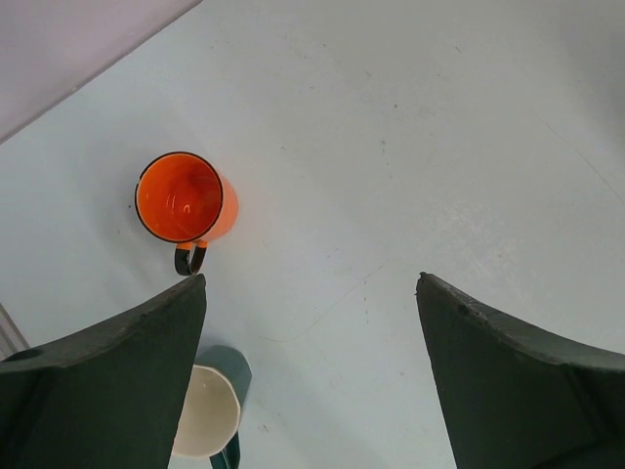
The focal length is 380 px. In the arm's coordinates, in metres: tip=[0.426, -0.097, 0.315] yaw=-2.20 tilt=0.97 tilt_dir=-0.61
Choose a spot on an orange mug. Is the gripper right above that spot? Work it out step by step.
Orange mug: pixel (187, 205)
Where the gripper would land: (321, 274)
Offset right in the image ≈ -0.155 m
Offset up in the image ≈ 0.082 m
Image right, in the arm's axes = (cos(yaw), sin(yaw)) = (cos(-2.20), sin(-2.20)) = (-0.589, -0.808)
Image up, in the arm's axes = (-sin(yaw), cos(yaw)) = (0.808, -0.589)
Move = offset right × image right + offset up × image up = -0.155 × (-0.589, -0.808) + 0.082 × (0.808, -0.589) = (0.158, 0.077) m
Goal = tip + move = (0.426, -0.097) + (0.158, 0.077) = (0.584, -0.020) m
Length of the move = √(0.158² + 0.077²) = 0.176 m
Lined up (within 0.02 m)? 0.176 ≥ 0.02, so no
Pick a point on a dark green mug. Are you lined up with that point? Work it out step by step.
Dark green mug: pixel (213, 430)
Where the gripper would land: (321, 274)
Offset right in the image ≈ -0.097 m
Offset up in the image ≈ -0.137 m
Image right, in the arm's axes = (cos(yaw), sin(yaw)) = (cos(-2.20), sin(-2.20)) = (-0.589, -0.808)
Image up, in the arm's axes = (-sin(yaw), cos(yaw)) = (0.808, -0.589)
Move = offset right × image right + offset up × image up = -0.097 × (-0.589, -0.808) + (-0.137) × (0.808, -0.589) = (-0.054, 0.159) m
Goal = tip + move = (0.426, -0.097) + (-0.054, 0.159) = (0.372, 0.062) m
Length of the move = √((-0.054)² + 0.159²) = 0.168 m
Lined up (within 0.02 m)? 0.168 ≥ 0.02, so no
